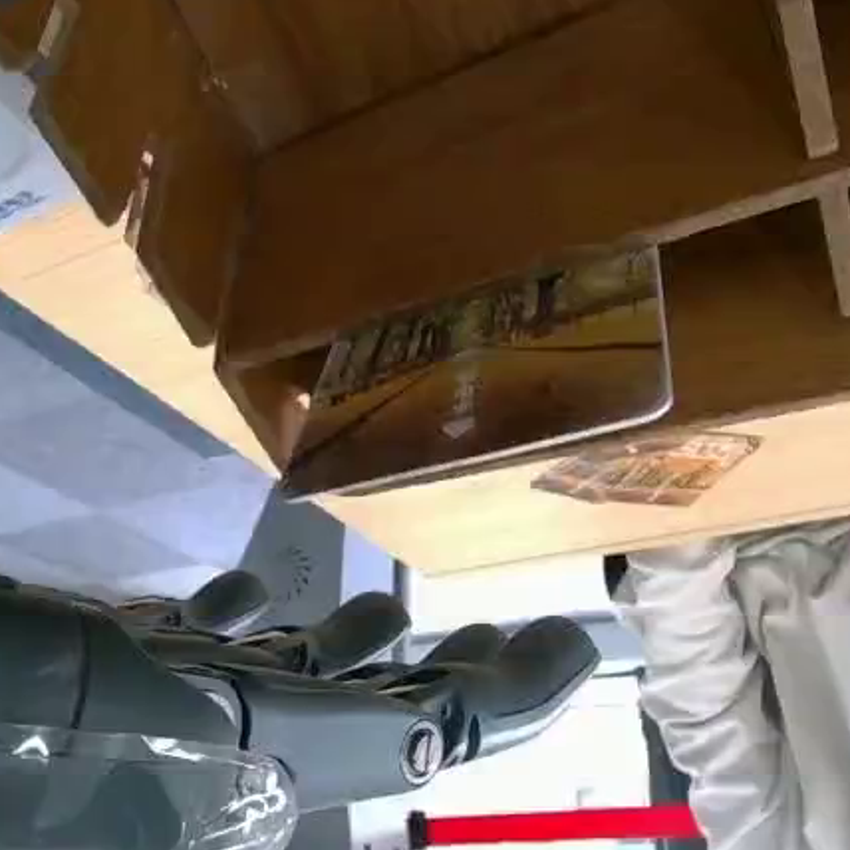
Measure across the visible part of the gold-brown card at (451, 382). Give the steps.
Physical size: about 5.4 cm
Opposite edges: (304, 422), (667, 325)
Size in pixels = sqrt((667 - 304)^2 + (422 - 325)^2) = 376 px
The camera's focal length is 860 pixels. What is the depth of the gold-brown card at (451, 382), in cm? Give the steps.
Distance from the camera = focal length * physical size / size in pixels = 860 * 5.4 / 376 = 12.4 cm
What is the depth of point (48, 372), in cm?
179.6
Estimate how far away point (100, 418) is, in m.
1.964
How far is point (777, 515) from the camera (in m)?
0.521
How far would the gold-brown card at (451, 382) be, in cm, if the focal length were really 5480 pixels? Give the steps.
Distance from the camera = focal length * physical size / size in pixels = 5480 * 5.4 / 376 = 78.7 cm
